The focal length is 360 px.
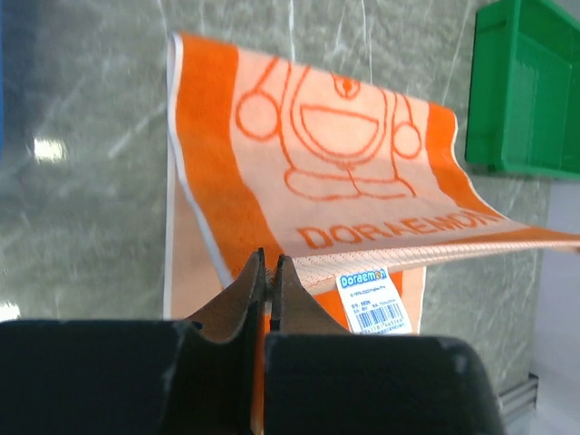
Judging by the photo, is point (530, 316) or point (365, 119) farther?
point (530, 316)

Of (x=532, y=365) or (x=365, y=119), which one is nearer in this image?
(x=365, y=119)

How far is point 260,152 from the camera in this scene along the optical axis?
1.077ft

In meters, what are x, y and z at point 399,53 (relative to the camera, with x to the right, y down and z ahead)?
(0.134, -0.202, 0.426)

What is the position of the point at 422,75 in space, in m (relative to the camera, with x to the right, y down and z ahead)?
(0.173, -0.186, 0.454)

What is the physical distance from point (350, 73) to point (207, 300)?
280 mm

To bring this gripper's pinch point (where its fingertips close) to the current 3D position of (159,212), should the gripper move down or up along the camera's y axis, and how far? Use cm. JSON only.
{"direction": "up", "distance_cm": 2.4}

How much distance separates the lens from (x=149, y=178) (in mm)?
284

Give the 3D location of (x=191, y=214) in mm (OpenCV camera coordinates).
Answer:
(-83, -5, 305)

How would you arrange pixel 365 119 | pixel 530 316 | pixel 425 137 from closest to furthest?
pixel 365 119 → pixel 425 137 → pixel 530 316

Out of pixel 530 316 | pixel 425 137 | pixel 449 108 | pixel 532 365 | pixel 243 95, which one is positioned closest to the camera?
pixel 243 95

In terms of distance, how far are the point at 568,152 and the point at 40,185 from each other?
33.58 inches

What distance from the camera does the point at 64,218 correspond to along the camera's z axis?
255mm

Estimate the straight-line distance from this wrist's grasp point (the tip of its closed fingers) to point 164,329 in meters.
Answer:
0.115

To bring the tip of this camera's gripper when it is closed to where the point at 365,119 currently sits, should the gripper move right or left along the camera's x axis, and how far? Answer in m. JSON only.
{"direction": "right", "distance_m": 0.092}

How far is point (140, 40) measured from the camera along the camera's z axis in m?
0.270

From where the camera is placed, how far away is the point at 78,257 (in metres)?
0.262

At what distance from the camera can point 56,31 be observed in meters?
0.241

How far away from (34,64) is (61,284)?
153 millimetres

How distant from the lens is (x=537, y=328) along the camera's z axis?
0.735 meters

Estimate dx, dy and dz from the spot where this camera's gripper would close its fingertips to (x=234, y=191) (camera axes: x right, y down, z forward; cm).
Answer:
(-4.1, -4.2, 15.6)

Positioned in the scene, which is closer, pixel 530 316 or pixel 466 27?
pixel 466 27

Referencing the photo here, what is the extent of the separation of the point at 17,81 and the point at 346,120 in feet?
0.935

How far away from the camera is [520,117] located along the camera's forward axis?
1.973 feet

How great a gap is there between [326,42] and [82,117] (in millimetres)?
245

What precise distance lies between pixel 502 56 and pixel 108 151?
19.60 inches

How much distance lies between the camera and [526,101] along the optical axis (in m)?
0.608
